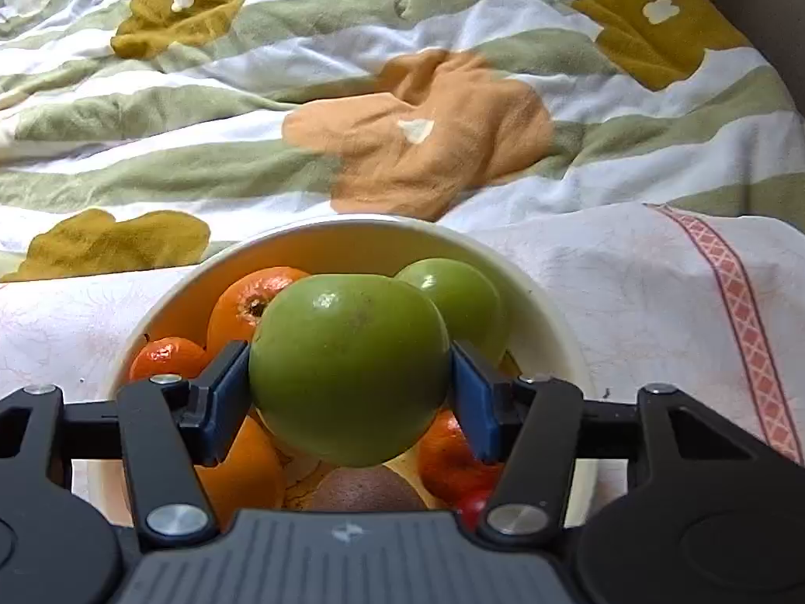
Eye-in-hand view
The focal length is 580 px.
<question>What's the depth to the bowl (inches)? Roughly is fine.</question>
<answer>9</answer>
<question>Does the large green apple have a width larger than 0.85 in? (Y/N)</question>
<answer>Y</answer>
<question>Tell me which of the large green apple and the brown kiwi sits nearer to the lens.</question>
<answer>large green apple</answer>
